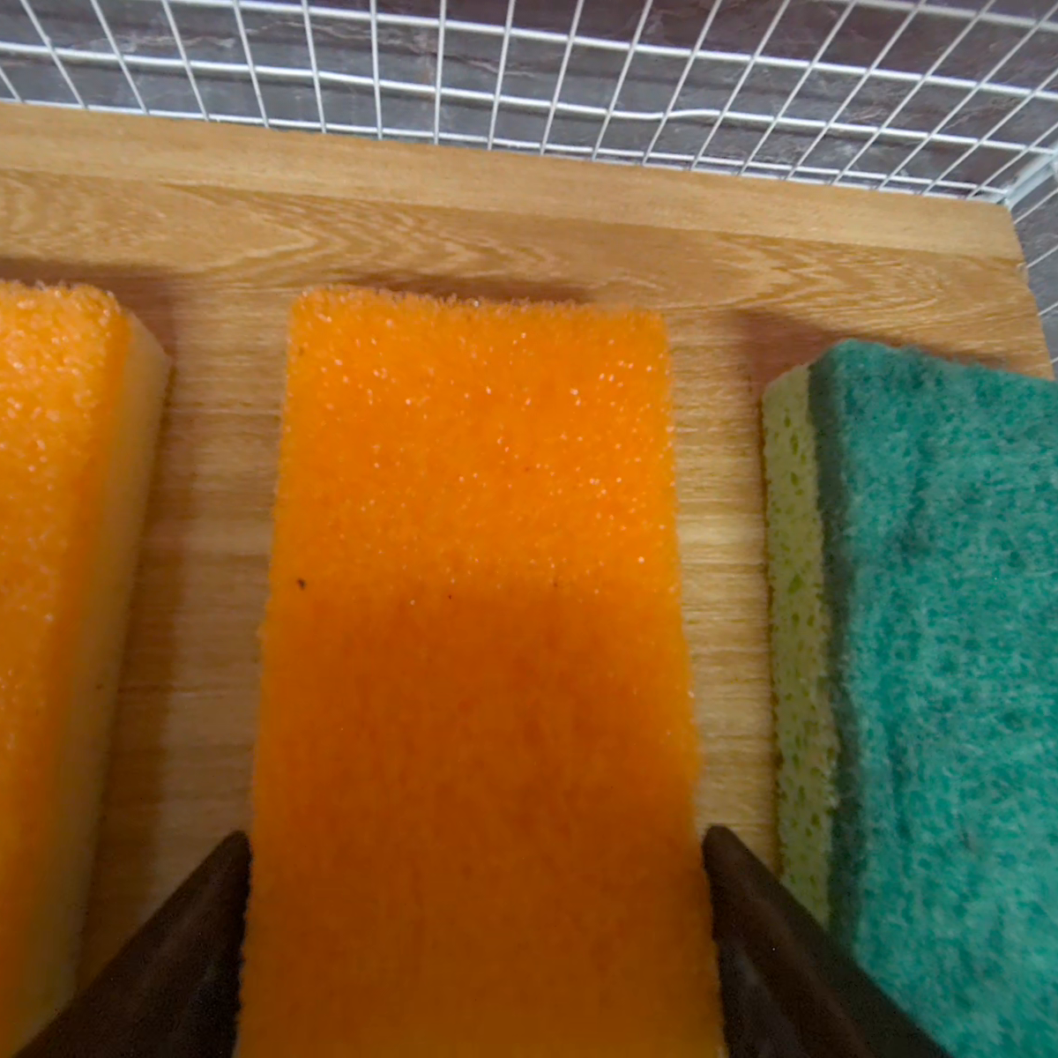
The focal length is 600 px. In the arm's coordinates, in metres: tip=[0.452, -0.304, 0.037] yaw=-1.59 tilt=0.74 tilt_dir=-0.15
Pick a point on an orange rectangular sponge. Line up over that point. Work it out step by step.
Orange rectangular sponge: pixel (480, 887)
Going straight down, the gripper lands at: (472, 870)
Error right in the picture: about -0.001 m
Error up in the picture: about 0.002 m
Picture right, in the arm's axes = (cos(yaw), sin(yaw)) = (cos(-1.59), sin(-1.59)) = (-0.019, -1.000)
Picture up, in the arm's axes = (-sin(yaw), cos(yaw)) = (1.000, -0.019)
Move = error right * picture right + error up * picture up = -0.001 * (-0.019, -1.000) + 0.002 * (1.000, -0.019) = (0.002, 0.001) m
Target = tip + move = (0.452, -0.304) + (0.002, 0.001) = (0.454, -0.303) m
Length of the move = sqrt(0.002^2 + 0.001^2) = 0.002 m
Lined up already (within 0.02 m)? 0.002 < 0.02, so yes
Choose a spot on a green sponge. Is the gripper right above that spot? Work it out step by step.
Green sponge: pixel (998, 831)
Going straight down, the gripper lands at: (472, 870)
Error right in the picture: about 0.083 m
Error up in the picture: about 0.005 m
Picture right, in the arm's axes = (cos(yaw), sin(yaw)) = (cos(-1.59), sin(-1.59)) = (-0.019, -1.000)
Picture up, in the arm's axes = (-sin(yaw), cos(yaw)) = (1.000, -0.019)
Move = error right * picture right + error up * picture up = 0.083 * (-0.019, -1.000) + 0.005 * (1.000, -0.019) = (0.003, -0.083) m
Target = tip + move = (0.452, -0.304) + (0.003, -0.083) = (0.455, -0.387) m
Length of the move = sqrt(0.003^2 + (-0.083)^2) = 0.083 m
Lined up (within 0.02 m)? 0.083 >= 0.02, so no
